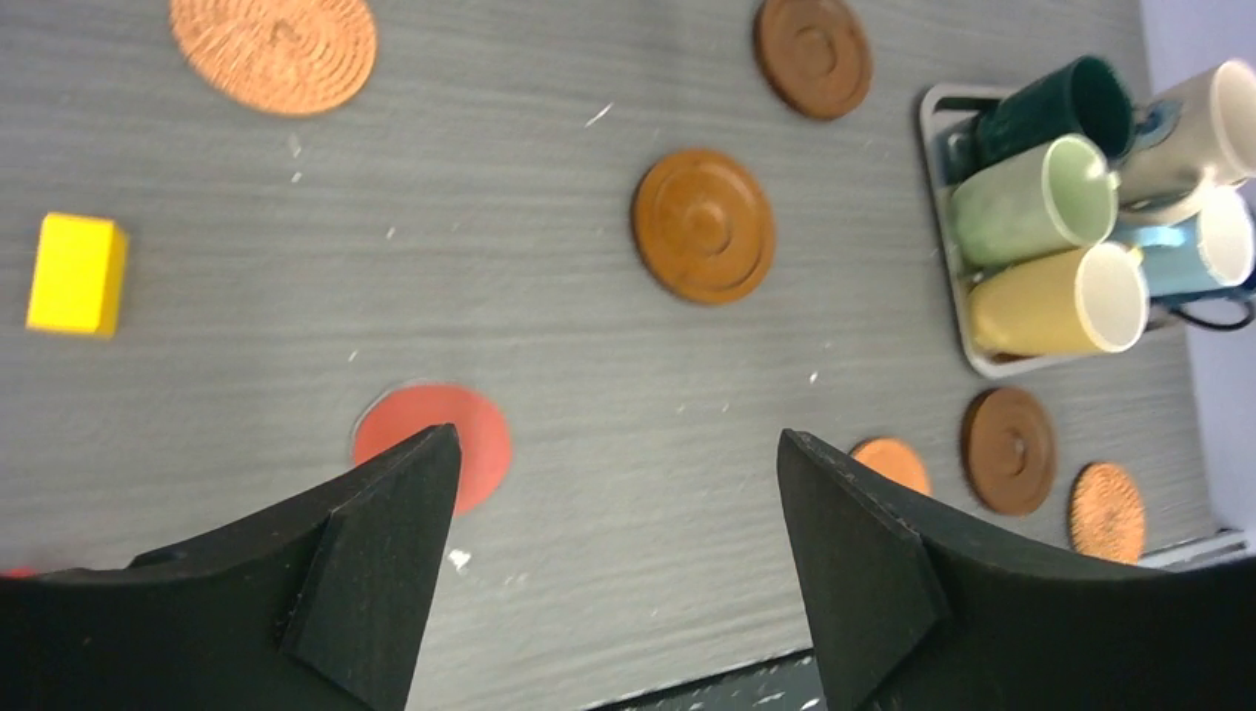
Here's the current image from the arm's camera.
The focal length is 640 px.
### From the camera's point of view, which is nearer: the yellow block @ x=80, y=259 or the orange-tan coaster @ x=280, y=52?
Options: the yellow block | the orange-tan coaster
the yellow block

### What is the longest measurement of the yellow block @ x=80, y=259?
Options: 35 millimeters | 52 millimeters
52 millimeters

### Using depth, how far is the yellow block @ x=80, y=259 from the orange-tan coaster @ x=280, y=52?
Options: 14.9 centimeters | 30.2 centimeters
14.9 centimeters

